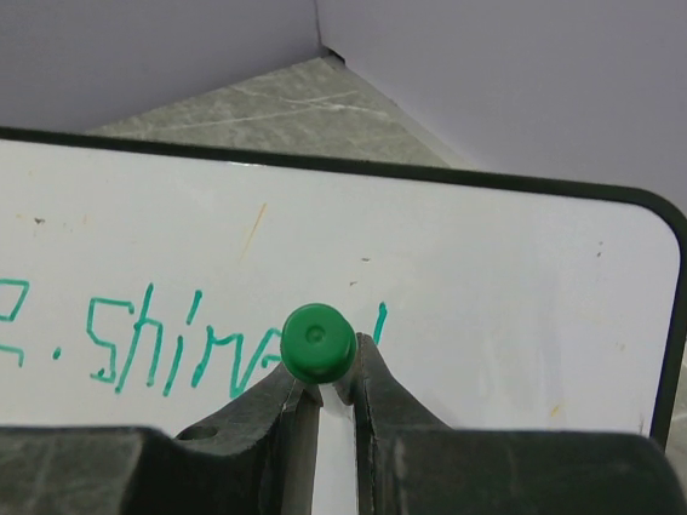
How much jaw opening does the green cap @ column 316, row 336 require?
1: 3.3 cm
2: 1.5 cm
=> 2
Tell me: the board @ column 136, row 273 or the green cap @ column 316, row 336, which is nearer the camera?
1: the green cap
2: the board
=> 1
